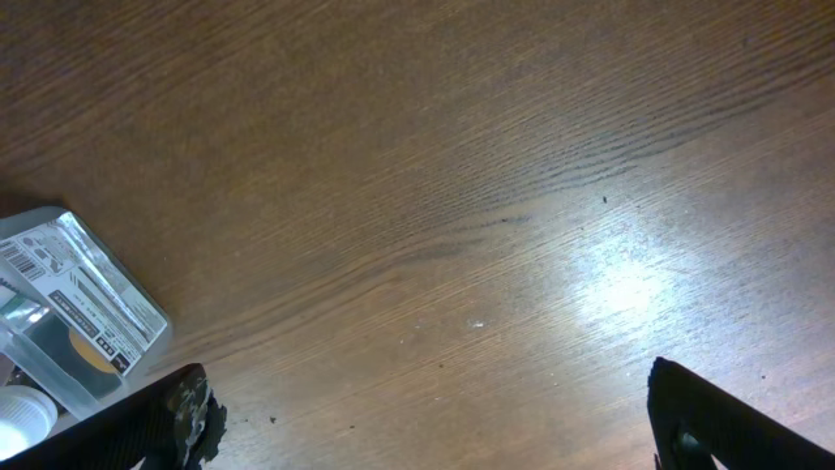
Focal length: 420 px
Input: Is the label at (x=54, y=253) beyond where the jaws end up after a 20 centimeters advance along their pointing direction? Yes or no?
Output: No.
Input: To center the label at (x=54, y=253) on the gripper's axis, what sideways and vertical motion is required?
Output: Left by 19.7 centimeters, down by 3.4 centimeters.
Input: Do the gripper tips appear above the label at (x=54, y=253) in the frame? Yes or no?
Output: No.
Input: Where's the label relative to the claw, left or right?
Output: Left.
